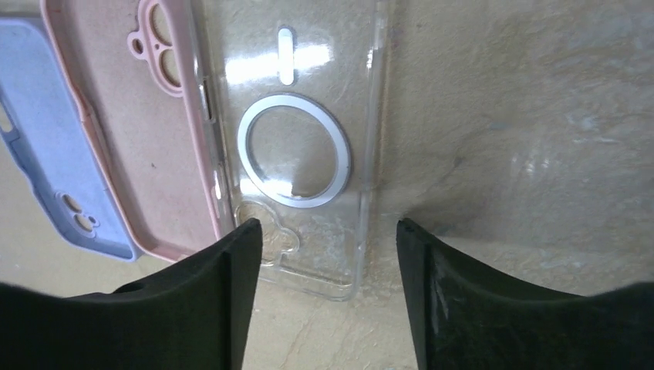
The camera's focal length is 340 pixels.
Q1. What's the 3D distance the point at column 514, row 270 to the point at column 274, row 184?
A1. 4.5 inches.

Q2. Depth to the point at column 20, row 163, please.
A2. 8.4 inches.

Q3. What distance separates the point at column 20, row 163 from the point at column 179, row 131?
A3. 5.3 inches.

Q4. How far away does the point at column 179, row 131 sit from the point where this was shot?
A4. 6.5 inches.

